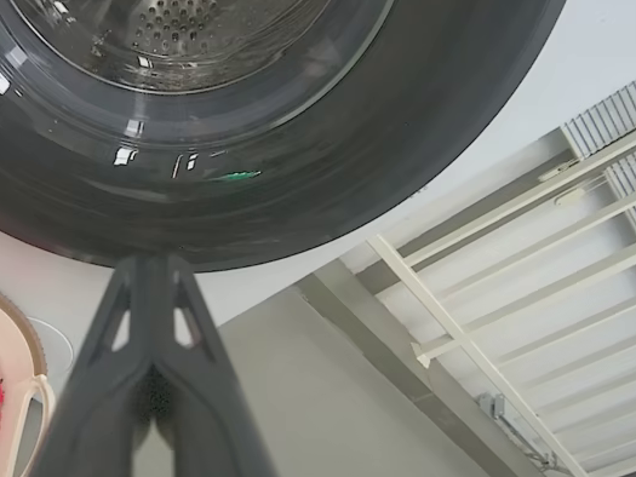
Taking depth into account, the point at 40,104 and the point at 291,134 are 19.6cm apart.
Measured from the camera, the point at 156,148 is 45.7cm away.
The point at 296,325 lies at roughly 159.4cm from the camera.
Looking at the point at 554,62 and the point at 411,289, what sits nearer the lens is the point at 554,62.
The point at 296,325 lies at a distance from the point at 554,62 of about 118.9cm.
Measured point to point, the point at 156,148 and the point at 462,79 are 22.3cm apart.
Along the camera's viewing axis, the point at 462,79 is 42.6cm out.
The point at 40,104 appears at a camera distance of 42.3cm.
